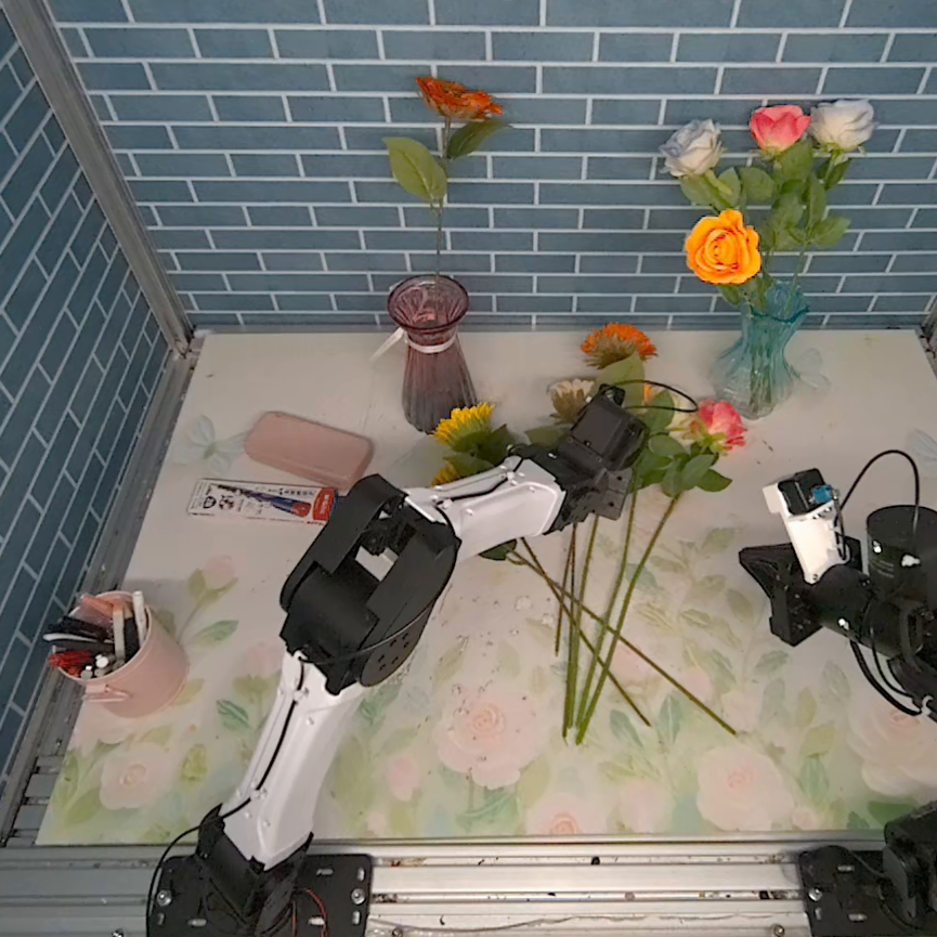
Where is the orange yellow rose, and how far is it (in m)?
(720, 248), 0.827 m
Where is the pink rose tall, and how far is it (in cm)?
(789, 192), 97.0 cm
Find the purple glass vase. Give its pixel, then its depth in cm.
(431, 307), 101.1 cm
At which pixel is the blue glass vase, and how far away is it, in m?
(756, 373), 1.083 m
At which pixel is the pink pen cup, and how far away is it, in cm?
(124, 653), 82.3 cm
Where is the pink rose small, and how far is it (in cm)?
(719, 427), 107.2 cm
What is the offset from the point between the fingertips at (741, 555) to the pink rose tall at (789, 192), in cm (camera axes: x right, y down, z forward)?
10.4, -40.8, 17.5
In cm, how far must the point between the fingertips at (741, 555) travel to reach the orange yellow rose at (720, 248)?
31.4
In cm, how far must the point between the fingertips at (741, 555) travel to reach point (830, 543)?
12.0
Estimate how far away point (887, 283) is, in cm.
121.3
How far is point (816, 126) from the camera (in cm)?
95.9
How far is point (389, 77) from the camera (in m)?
0.960
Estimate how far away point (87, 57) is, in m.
0.934
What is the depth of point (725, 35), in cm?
91.5
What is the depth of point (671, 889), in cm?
76.9
